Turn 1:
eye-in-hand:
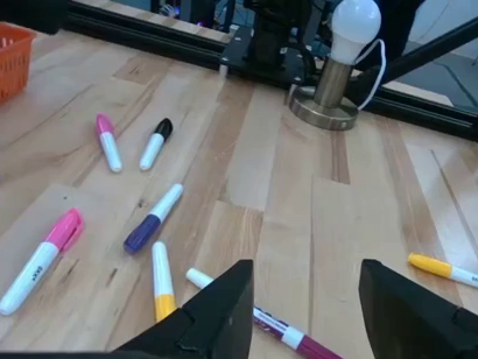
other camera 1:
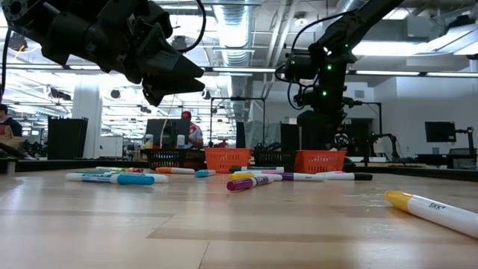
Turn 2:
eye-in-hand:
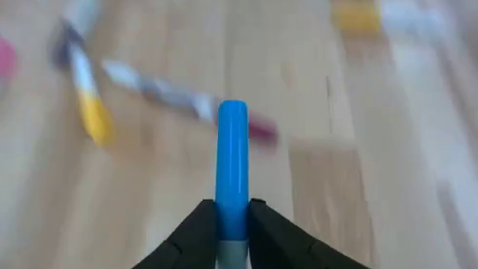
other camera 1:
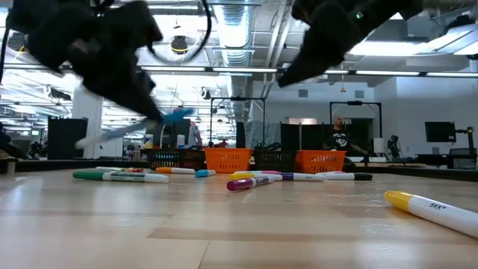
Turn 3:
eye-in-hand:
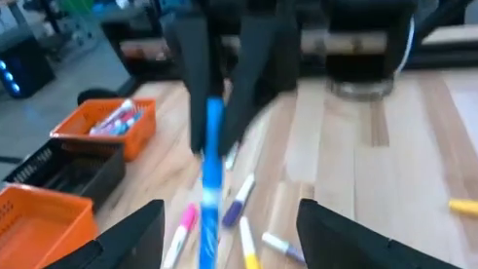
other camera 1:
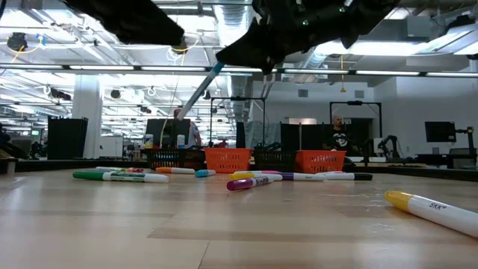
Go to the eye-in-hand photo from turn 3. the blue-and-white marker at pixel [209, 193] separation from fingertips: 0.05m
